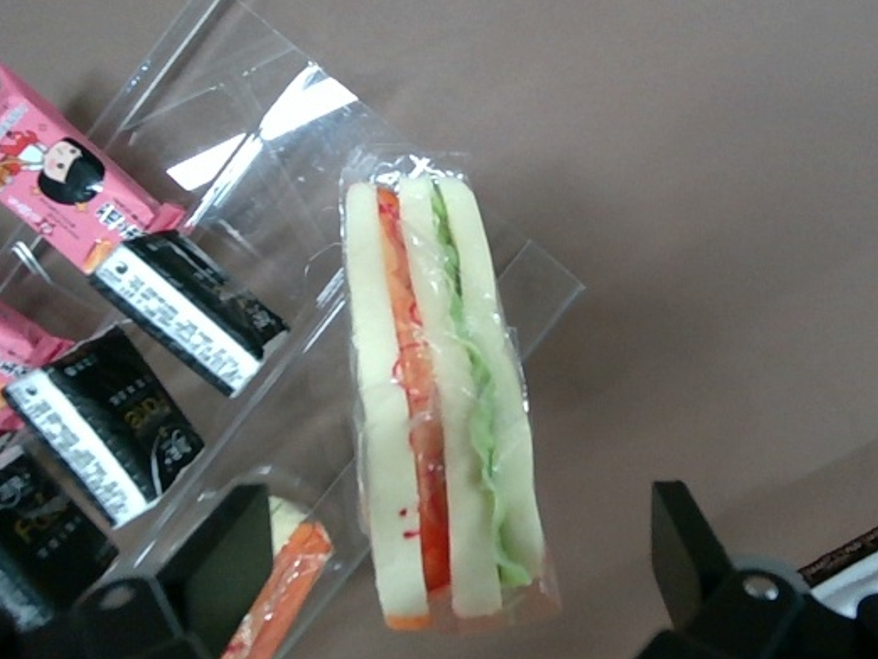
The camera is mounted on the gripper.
Operator: Tell me how far into the scene the sandwich near x=445, y=466 sits, measured from the camera. Report lengths in centimetres.
Robot: 18.4
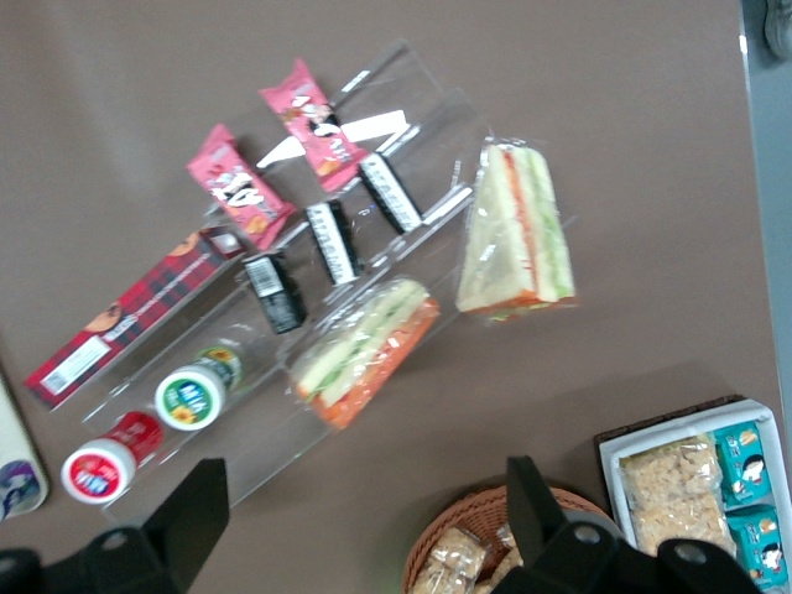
Operator: Tell me how far into the scene the sandwich near x=337, y=376 sits, measured from the camera. Report lengths in centimetres.
Robot: 34.0
